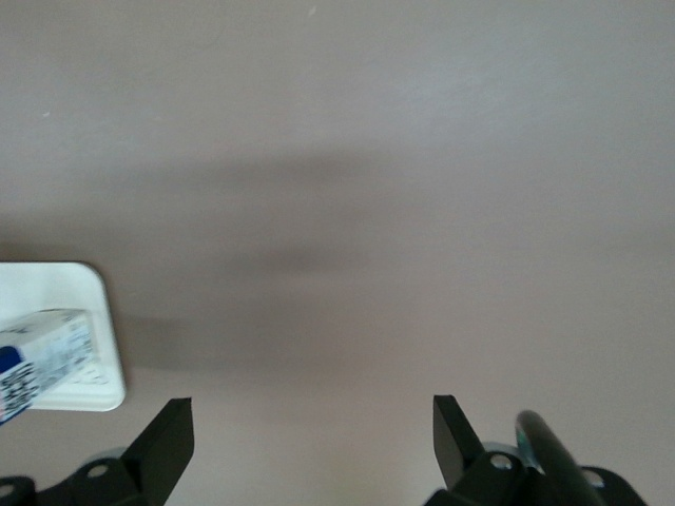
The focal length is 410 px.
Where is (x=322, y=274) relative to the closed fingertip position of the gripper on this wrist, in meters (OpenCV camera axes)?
(-0.010, -0.036, 0.325)

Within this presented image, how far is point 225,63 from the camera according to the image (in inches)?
16.97

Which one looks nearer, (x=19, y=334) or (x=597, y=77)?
(x=597, y=77)

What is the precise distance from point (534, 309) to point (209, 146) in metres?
0.417

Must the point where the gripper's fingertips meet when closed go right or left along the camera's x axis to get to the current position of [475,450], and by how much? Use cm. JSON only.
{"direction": "right", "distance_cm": 4.9}

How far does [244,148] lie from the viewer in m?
0.455

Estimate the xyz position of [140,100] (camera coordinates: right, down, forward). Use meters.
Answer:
(-0.222, -0.172, 0.452)

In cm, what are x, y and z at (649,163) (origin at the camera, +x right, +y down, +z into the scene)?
(31.8, -9.3, 41.5)

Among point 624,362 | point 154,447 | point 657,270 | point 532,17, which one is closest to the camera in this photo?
point 154,447

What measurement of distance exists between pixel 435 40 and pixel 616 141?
0.212 metres

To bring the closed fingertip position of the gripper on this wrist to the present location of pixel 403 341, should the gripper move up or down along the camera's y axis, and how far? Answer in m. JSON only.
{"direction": "down", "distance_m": 0.047}

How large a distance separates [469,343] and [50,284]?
0.541 metres

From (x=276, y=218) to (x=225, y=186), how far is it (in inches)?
2.76

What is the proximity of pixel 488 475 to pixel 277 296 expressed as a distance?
1.378ft

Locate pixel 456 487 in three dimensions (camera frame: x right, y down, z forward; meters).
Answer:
(0.026, 0.053, 0.092)

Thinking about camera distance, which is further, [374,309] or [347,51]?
[374,309]

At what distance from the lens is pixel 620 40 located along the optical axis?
38.6 cm

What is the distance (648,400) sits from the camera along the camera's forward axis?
49.1 centimetres

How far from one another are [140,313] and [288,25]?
0.393m

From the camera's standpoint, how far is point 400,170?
0.444 meters

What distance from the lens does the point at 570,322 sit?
0.473 metres

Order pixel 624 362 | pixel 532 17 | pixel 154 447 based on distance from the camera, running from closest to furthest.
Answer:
pixel 154 447 → pixel 532 17 → pixel 624 362

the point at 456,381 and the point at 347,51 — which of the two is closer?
the point at 347,51

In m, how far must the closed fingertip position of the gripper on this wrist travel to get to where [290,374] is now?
0.387

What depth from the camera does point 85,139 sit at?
0.472m

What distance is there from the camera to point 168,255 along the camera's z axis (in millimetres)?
503

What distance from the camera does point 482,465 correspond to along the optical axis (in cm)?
10.4
